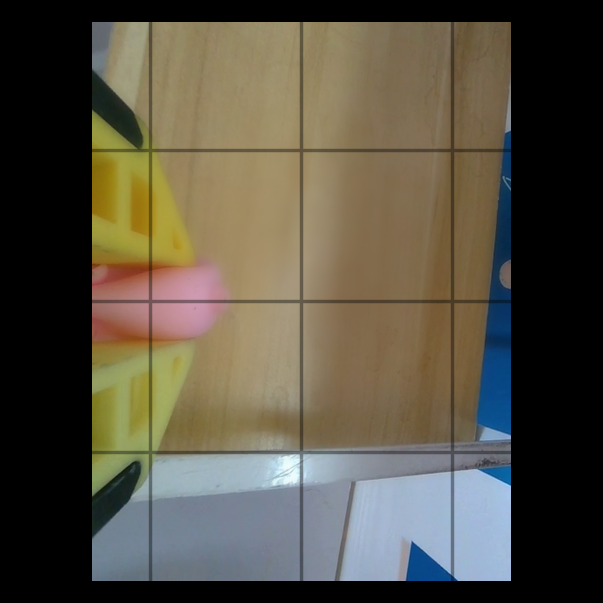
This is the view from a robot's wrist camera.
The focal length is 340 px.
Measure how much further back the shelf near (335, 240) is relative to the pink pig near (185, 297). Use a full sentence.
The shelf near (335, 240) sits deeper in the scene than the pink pig near (185, 297), by 0.066m.
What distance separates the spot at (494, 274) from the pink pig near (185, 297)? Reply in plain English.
Straight-line distance, the spot at (494, 274) to the pink pig near (185, 297): 0.424m.
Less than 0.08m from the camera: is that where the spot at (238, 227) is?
nope
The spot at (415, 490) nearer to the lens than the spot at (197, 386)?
nope
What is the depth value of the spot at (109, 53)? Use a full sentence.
The estimated depth of the spot at (109, 53) from the camera is 0.109m.
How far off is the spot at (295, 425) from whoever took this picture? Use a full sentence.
The camera sees the spot at (295, 425) at a depth of 0.138m.
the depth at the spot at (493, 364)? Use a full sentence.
Seen from the camera, the spot at (493, 364) lies at a depth of 0.394m.
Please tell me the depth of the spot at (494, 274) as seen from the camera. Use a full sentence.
The distance from the camera to the spot at (494, 274) is 0.413m.
